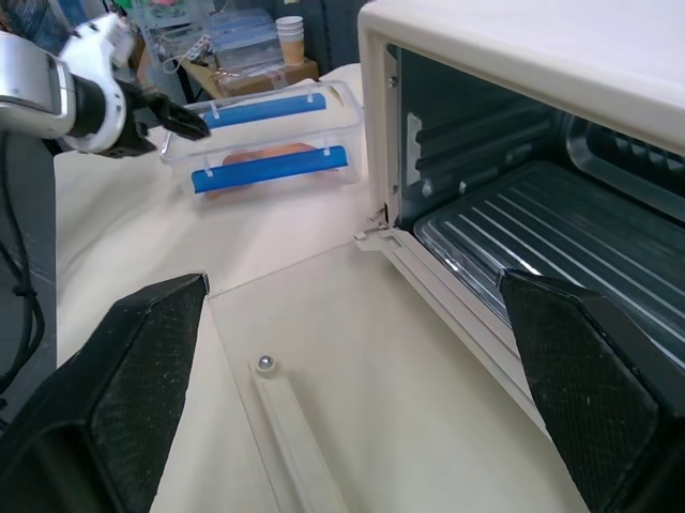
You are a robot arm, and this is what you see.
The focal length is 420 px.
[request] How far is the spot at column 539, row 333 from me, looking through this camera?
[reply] 8.4 cm
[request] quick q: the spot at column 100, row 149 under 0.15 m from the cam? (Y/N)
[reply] N
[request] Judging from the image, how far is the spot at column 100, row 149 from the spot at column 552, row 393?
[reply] 38.1 cm
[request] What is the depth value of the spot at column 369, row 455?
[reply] 24.4 cm
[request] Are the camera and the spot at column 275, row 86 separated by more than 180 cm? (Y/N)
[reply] N
